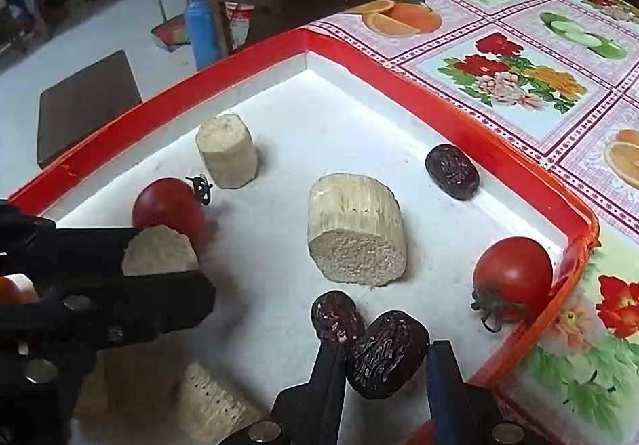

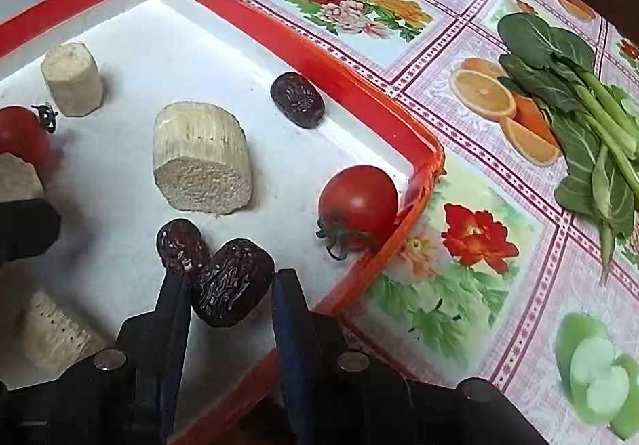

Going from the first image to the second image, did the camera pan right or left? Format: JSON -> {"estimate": "right"}
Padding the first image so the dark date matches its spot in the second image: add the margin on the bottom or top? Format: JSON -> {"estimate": "bottom"}
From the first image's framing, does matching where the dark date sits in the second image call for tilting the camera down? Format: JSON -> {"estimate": "yes"}
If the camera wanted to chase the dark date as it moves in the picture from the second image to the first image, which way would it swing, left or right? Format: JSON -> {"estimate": "right"}
